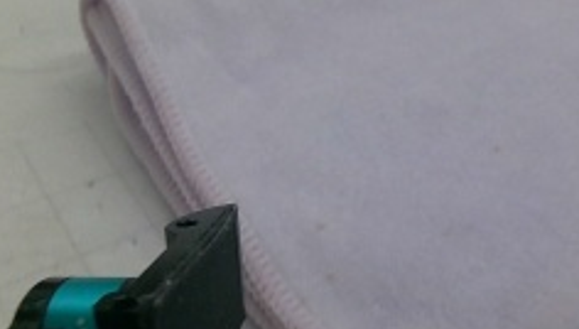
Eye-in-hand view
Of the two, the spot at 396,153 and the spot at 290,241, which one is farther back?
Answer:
spot at 396,153
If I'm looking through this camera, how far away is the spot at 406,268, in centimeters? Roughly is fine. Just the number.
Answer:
14
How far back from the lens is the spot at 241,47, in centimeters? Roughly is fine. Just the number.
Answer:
19
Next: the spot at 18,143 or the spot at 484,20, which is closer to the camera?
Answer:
spot at 18,143
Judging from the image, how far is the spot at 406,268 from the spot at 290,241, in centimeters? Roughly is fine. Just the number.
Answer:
3
